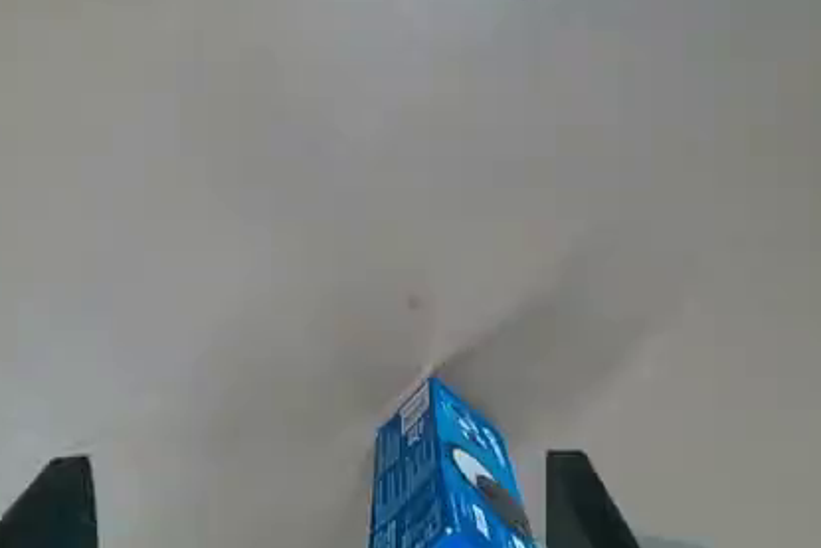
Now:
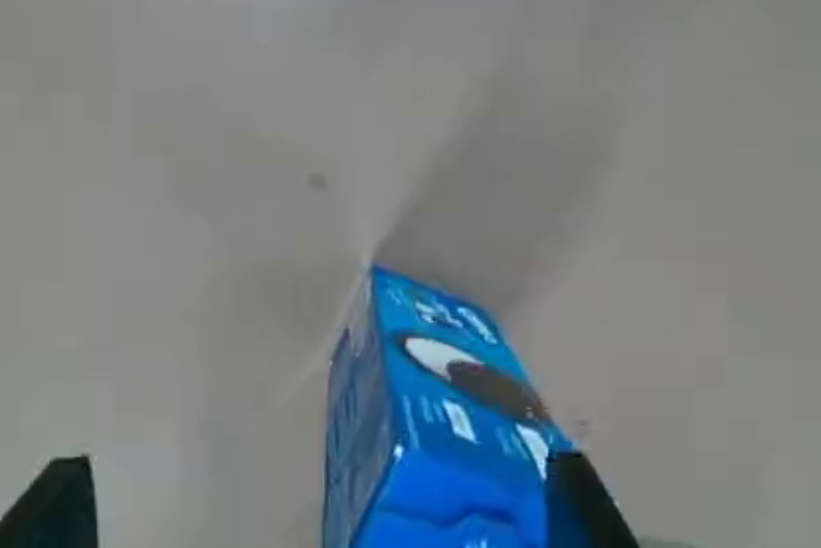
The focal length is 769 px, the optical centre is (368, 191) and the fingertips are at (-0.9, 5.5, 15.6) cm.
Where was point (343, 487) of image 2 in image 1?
[389, 534]
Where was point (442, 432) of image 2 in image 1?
[471, 525]
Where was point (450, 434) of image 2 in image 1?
[475, 528]
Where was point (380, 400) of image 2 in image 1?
[433, 488]
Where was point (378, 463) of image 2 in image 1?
[428, 531]
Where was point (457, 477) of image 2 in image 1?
out of view
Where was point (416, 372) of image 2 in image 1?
[458, 477]
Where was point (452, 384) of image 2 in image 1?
[477, 492]
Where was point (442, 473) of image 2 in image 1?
out of view
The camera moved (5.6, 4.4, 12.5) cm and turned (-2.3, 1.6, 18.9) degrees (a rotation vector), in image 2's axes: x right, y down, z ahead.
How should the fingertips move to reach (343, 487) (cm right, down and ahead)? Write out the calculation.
Match in image 1: (389, 534)
Lens distortion: small
Corrected for the turn = (389, 534) rotated by (2.3, -1.6, -18.9) degrees = (471, 476)
Shift in x = 471 - 343 = 128 px
Pixels from centre = 471 - 368 = 103 px
Depth = (focal length * move right - pixels from centre * move ahead) / shift = (769 * 5.6 - 103 * 12.5) / 128 = (4306.4 - 1287.5) / 128 = 3018.9 / 128 = 23.6 cm
Right of the camera = (x - centre x) * depth / focal length = (343 - 368) * 23.6 / 769 = -0.8 cm
Down from the camera = (y - centre y) * depth / focal length = (487 - 191) * 23.6 / 769 = 9.1 cm
Offset = (right, down, depth) - fingertips = (-0.8, 9.1, 23.6) - (-0.9, 5.5, 15.6) = (0.1, 3.6, 8.0) cm
Between the fingers? no
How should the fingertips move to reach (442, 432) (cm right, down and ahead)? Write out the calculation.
Match in image 1: (471, 525)
Lens distortion: small
Corrected for the turn = (471, 525) rotated by (2.3, -1.6, -18.9) degrees = (544, 441)
Shift in x = 544 - 442 = 102 px
Pixels from centre = 544 - 368 = 176 px
Depth = (focal length * move right - pixels from centre * move ahead) / shift = (769 * 5.6 - 176 * 12.5) / 102 = (4306.4 - 2200) / 102 = 2106.4 / 102 = 20.7 cm
Right of the camera = (x - centre x) * depth / focal length = (442 - 368) * 20.7 / 769 = 2.0 cm
Down from the camera = (y - centre y) * depth / focal length = (432 - 191) * 20.7 / 769 = 6.5 cm
Offset = (right, down, depth) - fingertips = (2.0, 6.5, 20.7) - (-0.9, 5.5, 15.6) = (2.9, 1.0, 5.1) cm
Between the fingers? no
